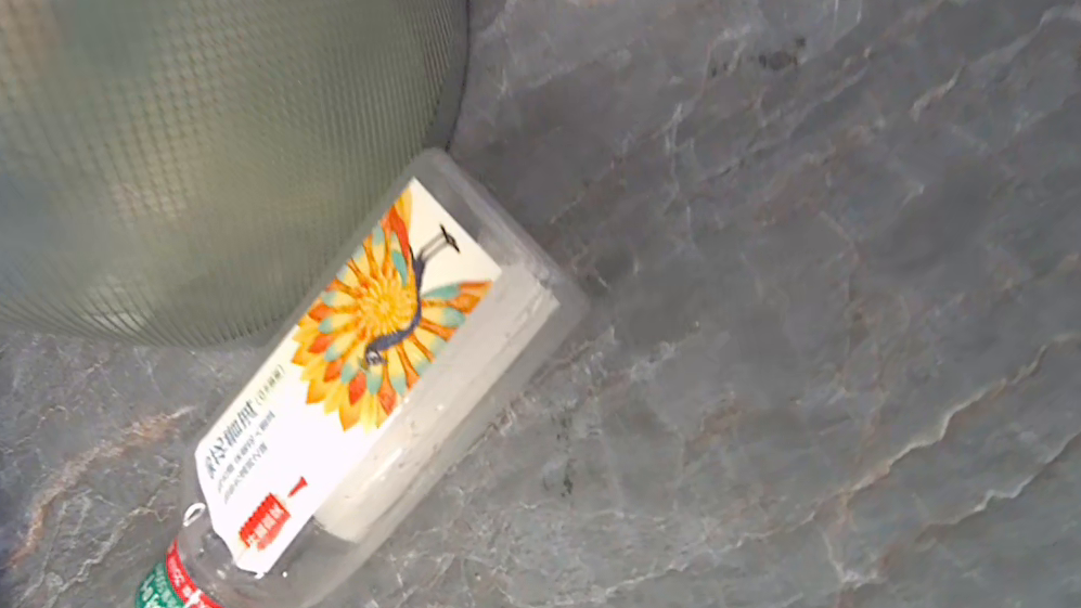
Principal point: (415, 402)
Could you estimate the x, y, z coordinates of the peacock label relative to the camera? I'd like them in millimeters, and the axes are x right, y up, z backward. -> [-37, -8, -209]
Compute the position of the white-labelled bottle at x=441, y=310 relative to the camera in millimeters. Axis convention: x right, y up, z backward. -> [2, 20, -194]
